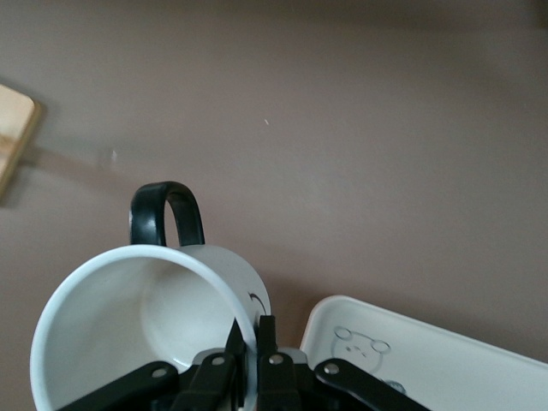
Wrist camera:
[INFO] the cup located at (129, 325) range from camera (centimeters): 19.1
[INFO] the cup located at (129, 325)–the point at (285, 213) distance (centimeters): 22.4
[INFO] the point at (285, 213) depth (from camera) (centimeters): 38.4
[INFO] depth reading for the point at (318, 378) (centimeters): 10.7
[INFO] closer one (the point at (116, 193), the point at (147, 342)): point at (147, 342)
